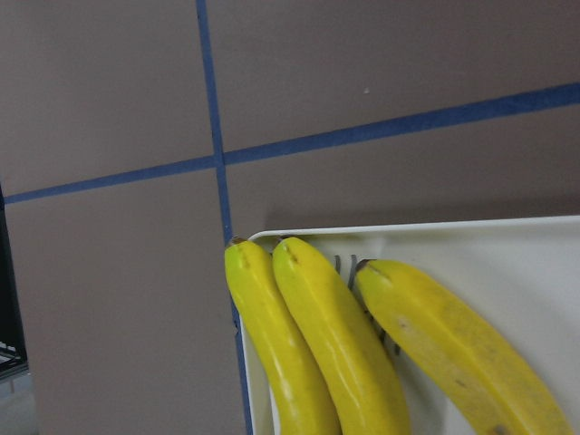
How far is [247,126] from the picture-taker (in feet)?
1.02

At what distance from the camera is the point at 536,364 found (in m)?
0.22

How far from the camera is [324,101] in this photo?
27.3 centimetres

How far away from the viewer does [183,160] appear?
355 mm

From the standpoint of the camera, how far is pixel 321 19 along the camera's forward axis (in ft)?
0.88

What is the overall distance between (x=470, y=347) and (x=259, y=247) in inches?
5.78

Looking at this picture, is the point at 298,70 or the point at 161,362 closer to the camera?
the point at 298,70

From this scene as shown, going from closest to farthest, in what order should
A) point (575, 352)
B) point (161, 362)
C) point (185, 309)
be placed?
point (575, 352), point (185, 309), point (161, 362)

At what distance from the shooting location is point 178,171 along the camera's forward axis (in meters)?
0.36

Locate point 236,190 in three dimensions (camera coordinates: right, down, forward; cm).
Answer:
(-4.1, -2.3, 32.6)

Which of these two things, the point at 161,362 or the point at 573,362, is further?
the point at 161,362

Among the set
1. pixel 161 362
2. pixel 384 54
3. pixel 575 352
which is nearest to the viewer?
pixel 575 352

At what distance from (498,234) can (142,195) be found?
0.30 m

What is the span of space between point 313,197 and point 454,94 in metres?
0.11

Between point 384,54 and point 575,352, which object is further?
point 384,54

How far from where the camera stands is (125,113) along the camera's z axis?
39.1 cm

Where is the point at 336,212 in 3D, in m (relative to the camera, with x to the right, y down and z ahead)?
(0.031, -0.005, 0.279)

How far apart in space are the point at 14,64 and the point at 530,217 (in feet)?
1.86

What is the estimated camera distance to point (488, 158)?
223 millimetres

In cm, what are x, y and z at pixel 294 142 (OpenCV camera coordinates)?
(0.3, -5.3, 29.0)

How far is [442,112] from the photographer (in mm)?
233

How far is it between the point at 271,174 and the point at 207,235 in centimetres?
8.4

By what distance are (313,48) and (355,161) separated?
7.9cm
